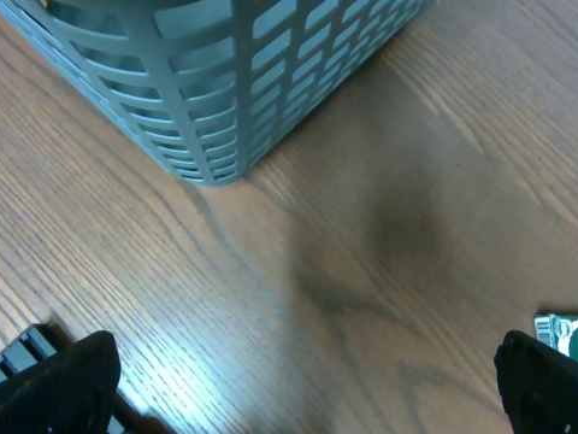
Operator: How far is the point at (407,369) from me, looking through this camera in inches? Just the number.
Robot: 12.7
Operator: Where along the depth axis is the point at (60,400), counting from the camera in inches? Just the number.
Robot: 3.1
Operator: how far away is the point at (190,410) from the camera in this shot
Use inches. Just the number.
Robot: 12.0
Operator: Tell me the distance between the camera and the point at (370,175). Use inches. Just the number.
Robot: 14.6
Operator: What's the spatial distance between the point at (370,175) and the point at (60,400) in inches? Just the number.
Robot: 12.8
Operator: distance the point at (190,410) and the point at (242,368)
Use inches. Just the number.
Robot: 1.9
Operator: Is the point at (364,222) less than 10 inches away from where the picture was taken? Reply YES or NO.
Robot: NO
